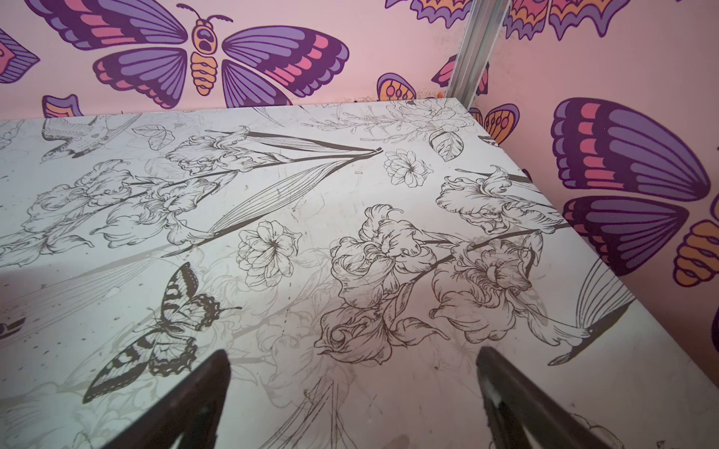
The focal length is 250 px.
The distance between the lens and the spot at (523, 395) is 2.8 inches.
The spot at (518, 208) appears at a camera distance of 10.6 inches.
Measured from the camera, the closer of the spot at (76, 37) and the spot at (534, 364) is the spot at (534, 364).
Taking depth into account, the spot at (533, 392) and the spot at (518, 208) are 9.5 inches apart.
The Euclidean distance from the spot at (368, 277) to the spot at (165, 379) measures 5.8 inches.
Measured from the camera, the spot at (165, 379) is 6.2 inches away.
